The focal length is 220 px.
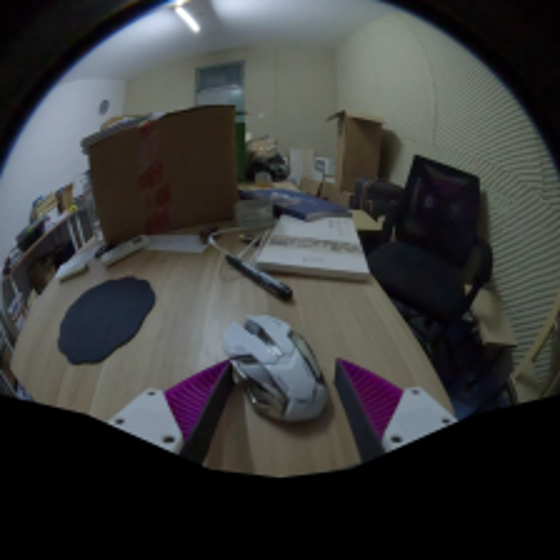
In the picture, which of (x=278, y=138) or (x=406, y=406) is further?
(x=278, y=138)

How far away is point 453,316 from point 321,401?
76.9 centimetres

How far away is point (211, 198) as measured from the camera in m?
0.502

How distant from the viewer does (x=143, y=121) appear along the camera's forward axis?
34.6 cm

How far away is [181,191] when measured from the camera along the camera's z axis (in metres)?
0.468

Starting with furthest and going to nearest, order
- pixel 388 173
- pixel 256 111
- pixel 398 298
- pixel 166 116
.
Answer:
pixel 256 111
pixel 388 173
pixel 398 298
pixel 166 116

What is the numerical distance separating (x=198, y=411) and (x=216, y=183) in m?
0.510

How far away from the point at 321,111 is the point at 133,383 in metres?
4.170

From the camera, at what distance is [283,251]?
363 mm

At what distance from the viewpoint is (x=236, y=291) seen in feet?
1.002

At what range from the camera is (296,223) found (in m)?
0.473

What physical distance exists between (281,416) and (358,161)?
2158 millimetres

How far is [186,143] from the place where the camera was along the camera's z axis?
403mm

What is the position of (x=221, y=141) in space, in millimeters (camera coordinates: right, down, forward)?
(-139, -325, 425)

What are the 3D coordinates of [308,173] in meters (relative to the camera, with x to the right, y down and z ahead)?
(0.422, -1.574, 2.978)

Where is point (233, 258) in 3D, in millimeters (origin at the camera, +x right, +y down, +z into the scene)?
(-76, -34, 350)

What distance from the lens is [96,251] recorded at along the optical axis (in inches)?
17.47

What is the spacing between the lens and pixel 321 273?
32.7 centimetres

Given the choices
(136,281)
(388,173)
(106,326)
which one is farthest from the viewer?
(388,173)

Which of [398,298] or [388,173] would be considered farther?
[388,173]

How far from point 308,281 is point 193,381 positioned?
235 millimetres

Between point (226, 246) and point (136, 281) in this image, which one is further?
point (226, 246)

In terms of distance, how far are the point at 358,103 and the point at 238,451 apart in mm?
3316
